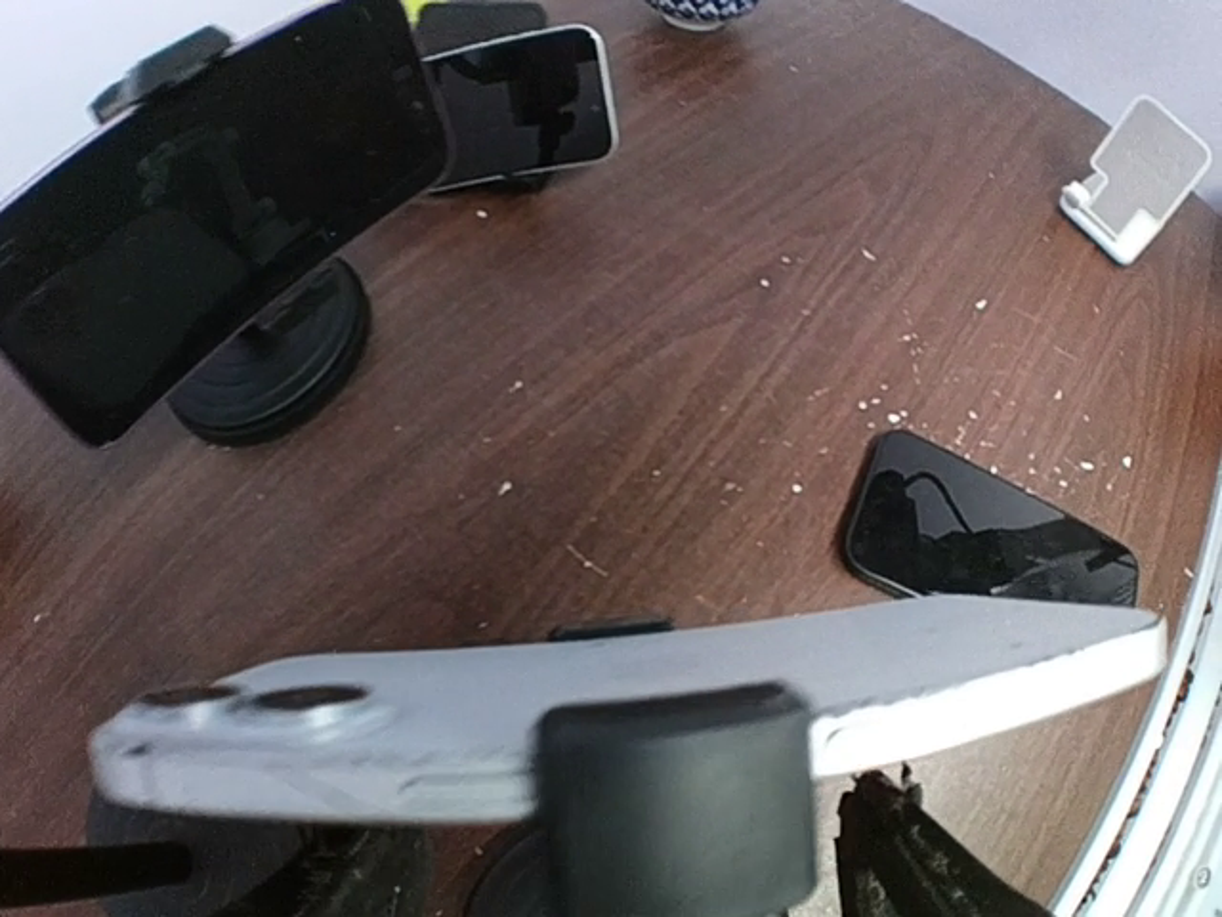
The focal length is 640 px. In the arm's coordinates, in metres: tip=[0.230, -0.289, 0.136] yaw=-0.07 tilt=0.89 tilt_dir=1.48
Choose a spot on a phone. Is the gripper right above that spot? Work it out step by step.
Phone: pixel (527, 106)
Going straight down, the gripper lands at: (634, 811)
Offset right in the image ≈ -0.050 m
Offset up in the image ≈ 0.291 m
Image right, in the arm's axes = (cos(yaw), sin(yaw)) = (cos(-0.07), sin(-0.07)) = (0.998, -0.070)
Image up, in the arm's axes = (-sin(yaw), cos(yaw)) = (0.070, 0.998)
Move = offset right * image right + offset up * image up = -0.050 * (0.998, -0.070) + 0.291 * (0.070, 0.998) = (-0.030, 0.294) m
New position = tip + move = (0.230, -0.289) + (-0.030, 0.294) = (0.200, 0.005) m
Distance to move = sqrt((-0.030)^2 + 0.294^2) = 0.296 m
Lined up (within 0.02 m)? 0.296 >= 0.02, so no
